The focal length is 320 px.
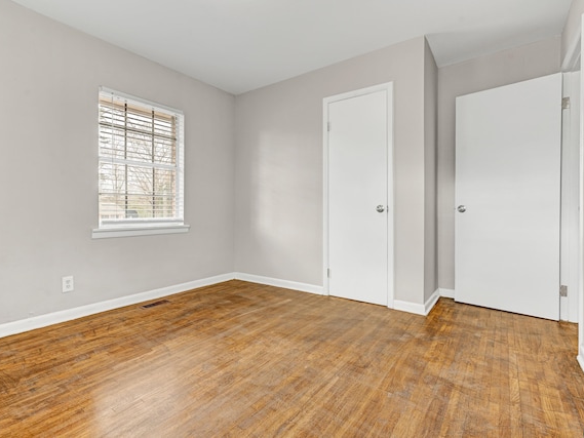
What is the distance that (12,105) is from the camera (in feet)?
7.77

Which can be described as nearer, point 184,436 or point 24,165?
point 184,436

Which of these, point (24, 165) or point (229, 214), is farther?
point (229, 214)

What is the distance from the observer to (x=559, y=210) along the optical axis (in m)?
2.83

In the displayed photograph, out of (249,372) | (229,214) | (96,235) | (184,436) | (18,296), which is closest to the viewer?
(184,436)

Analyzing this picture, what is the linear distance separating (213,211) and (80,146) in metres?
1.68

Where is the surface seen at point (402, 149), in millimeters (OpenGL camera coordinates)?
(1049, 663, -3080)

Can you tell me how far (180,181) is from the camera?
12.0ft

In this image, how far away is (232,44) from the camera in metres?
3.08

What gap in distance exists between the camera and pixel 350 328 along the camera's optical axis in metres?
2.59

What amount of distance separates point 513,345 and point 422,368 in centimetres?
86

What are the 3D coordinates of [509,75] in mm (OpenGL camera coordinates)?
(2125, 1407, -3206)

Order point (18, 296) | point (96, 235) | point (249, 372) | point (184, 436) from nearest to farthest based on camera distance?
1. point (184, 436)
2. point (249, 372)
3. point (18, 296)
4. point (96, 235)

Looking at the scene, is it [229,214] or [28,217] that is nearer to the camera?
[28,217]

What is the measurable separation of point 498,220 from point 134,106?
12.3ft

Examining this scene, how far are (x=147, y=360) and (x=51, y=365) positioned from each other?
1.83ft

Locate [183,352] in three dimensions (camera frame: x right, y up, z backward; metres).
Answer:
(-0.73, -0.89, -2.12)

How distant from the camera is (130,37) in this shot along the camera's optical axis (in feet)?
9.49

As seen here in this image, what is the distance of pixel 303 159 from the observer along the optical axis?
3.76m

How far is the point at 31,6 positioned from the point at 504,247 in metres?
4.49

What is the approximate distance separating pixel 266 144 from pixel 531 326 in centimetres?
324

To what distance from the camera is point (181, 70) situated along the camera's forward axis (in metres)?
3.58

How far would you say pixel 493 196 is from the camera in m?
3.13
